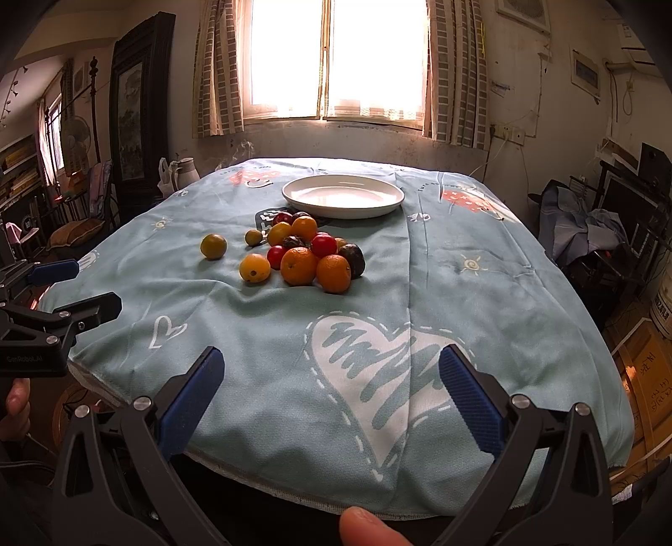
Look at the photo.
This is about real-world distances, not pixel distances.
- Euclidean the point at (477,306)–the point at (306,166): 67.6 cm
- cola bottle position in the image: no cola bottle visible
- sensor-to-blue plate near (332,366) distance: no blue plate in this image
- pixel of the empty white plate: (342,196)
